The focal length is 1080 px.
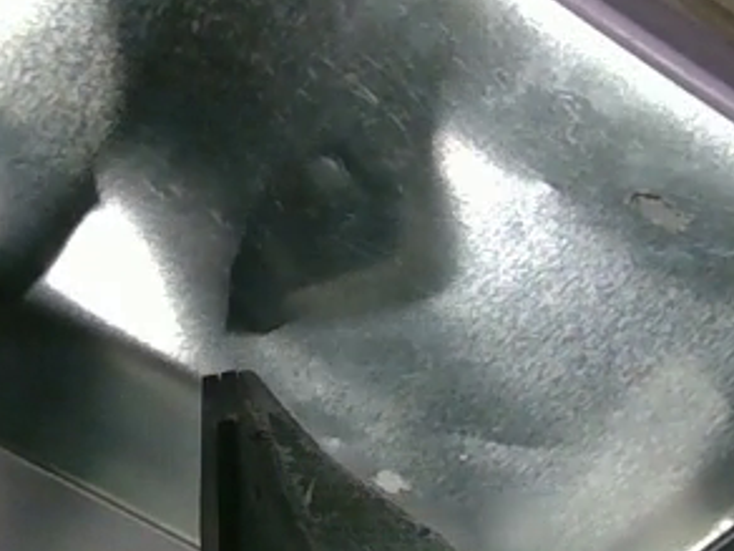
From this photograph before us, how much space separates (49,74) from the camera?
0.136 m

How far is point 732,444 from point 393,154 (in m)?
0.070

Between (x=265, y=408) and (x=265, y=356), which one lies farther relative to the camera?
(x=265, y=356)

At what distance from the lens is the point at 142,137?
0.142 metres

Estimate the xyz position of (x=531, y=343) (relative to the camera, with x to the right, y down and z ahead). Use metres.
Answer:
(0.022, 0.009, 0.163)

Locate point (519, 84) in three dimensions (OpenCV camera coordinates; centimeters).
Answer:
(1.8, -2.4, 14.1)

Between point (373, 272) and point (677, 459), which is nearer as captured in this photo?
point (373, 272)

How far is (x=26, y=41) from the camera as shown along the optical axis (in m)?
0.133

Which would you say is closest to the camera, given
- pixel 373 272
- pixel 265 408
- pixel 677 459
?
pixel 265 408

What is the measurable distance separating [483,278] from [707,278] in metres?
0.030

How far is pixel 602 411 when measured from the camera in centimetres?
17.0

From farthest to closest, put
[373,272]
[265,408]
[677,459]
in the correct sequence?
[677,459], [373,272], [265,408]

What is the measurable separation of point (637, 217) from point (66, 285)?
79 mm

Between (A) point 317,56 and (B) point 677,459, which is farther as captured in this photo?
(B) point 677,459

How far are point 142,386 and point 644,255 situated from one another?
0.244 ft

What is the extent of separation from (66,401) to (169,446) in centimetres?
1.8

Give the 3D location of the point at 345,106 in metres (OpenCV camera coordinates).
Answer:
(-0.003, -0.022, 0.141)

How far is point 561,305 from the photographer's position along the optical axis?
160mm

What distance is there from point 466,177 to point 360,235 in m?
0.016

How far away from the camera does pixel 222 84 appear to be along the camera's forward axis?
138mm

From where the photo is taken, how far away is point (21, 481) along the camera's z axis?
0.547 ft

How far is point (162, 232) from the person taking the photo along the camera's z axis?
150 millimetres

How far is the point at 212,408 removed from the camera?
151mm
